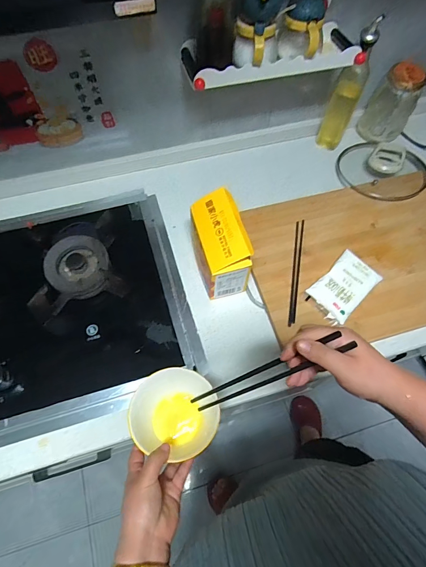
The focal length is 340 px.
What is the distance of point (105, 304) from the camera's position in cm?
68.4

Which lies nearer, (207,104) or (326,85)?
(207,104)

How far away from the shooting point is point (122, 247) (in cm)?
73.7

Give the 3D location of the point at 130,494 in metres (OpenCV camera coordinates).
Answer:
(-0.096, 0.246, 0.399)

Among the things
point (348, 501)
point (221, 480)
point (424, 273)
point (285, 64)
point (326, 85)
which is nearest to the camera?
point (348, 501)

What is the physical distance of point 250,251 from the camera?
0.572 meters

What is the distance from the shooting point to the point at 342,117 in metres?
0.799

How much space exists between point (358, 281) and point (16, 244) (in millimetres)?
657

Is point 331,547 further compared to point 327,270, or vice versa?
point 327,270

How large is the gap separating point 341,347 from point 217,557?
0.709 ft

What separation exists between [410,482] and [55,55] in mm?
764

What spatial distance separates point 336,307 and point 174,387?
343 millimetres

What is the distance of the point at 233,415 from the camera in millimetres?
1279

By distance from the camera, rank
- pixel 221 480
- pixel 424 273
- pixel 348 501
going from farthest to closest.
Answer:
pixel 221 480 > pixel 424 273 > pixel 348 501

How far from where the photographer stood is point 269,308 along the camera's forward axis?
66.7 centimetres

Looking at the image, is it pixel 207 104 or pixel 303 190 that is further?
pixel 303 190

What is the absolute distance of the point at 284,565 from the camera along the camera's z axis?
0.256 m

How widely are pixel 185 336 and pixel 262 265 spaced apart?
214mm

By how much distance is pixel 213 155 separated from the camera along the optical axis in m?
0.851

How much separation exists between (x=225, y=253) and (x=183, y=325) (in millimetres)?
170

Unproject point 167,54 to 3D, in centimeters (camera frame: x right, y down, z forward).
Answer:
(-8.6, -43.0, 64.4)

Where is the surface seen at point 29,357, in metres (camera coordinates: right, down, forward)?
(-0.343, 0.139, 0.642)

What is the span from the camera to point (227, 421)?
1.274 meters
